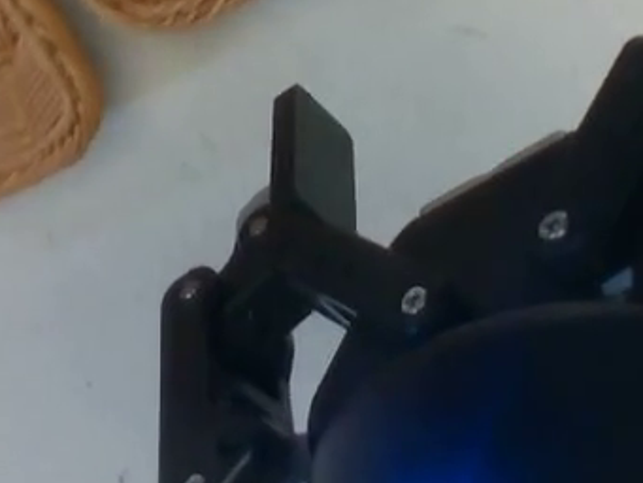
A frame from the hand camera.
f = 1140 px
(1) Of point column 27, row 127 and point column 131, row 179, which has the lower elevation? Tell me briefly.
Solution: Of point column 27, row 127 and point column 131, row 179, point column 131, row 179 is lower.
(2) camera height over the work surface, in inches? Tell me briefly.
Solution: The lens's height over the work surface is 17.6 in.
